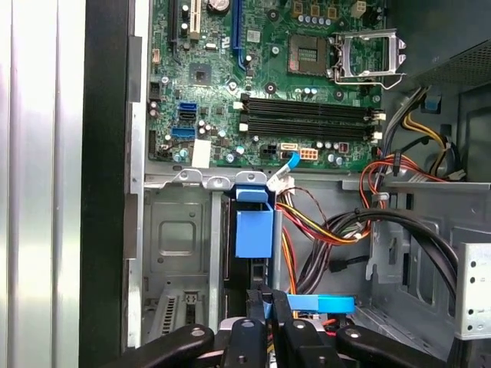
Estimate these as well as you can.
Query: I'd like to know the distance between the processor chip near <308, 57> and the motherboard near <242, 82>.
A. 3 inches
B. 7 inches
Result: A
Query: please estimate depth for the processor chip near <308, 57>
A. 8 inches
B. 13 inches
Result: B
Query: Test: the processor chip near <308, 57> width greater than 3 inches?
A. No
B. Yes
Result: A
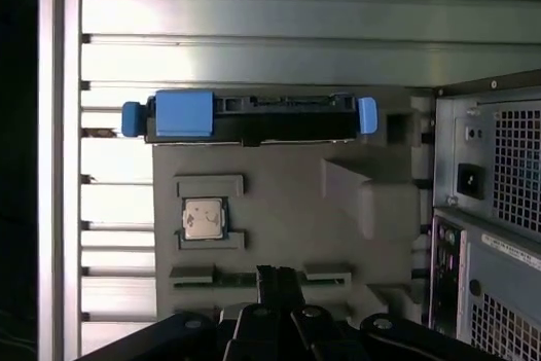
Query: please estimate depth for the small chip near <204, 222>
A. 7 inches
B. 25 inches
C. 46 inches
D. 13 inches
Result: D
Query: Test: the small chip near <204, 222> width greater than 0.8 inches?
A. Yes
B. No
Result: A
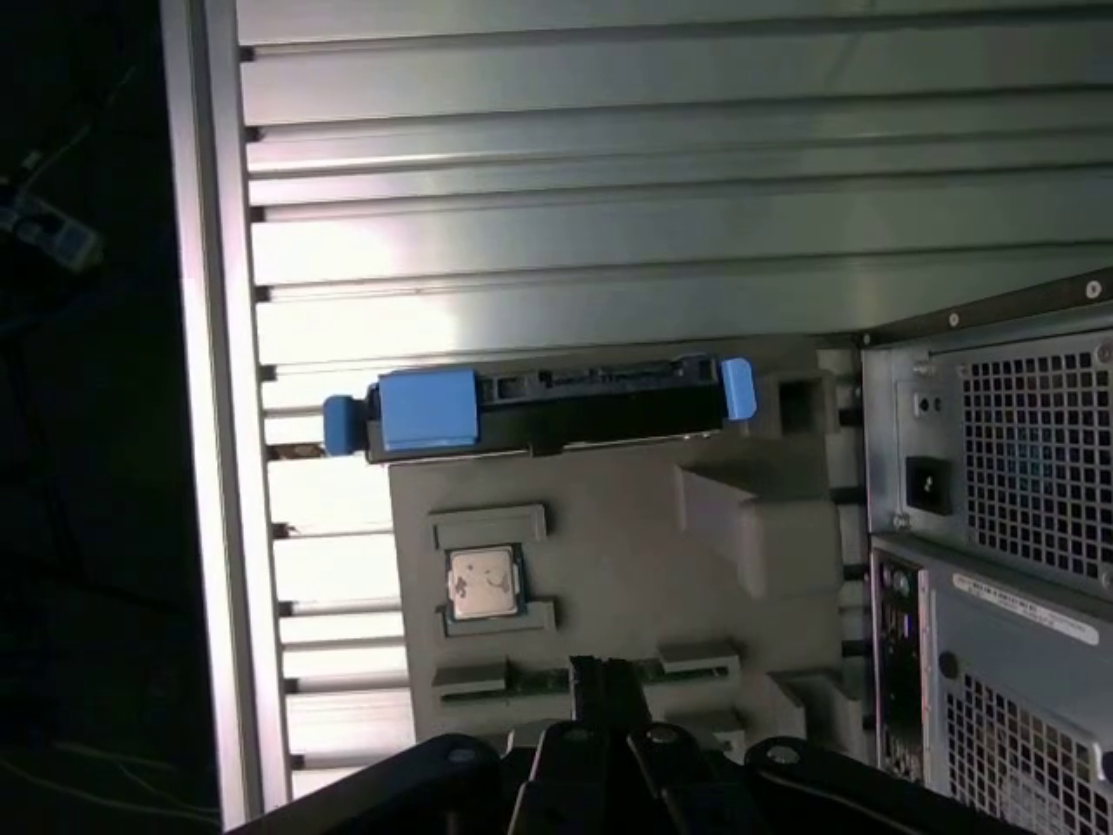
Query: please estimate depth for the small chip near <484, 587>
A. 47 inches
B. 25 inches
C. 13 inches
D. 88 inches
Result: C
